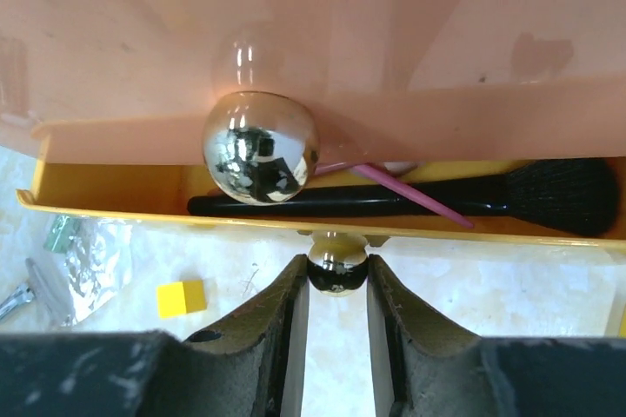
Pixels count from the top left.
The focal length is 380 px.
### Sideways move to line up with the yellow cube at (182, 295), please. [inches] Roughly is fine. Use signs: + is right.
-5

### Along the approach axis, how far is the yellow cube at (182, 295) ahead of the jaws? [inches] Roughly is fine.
2

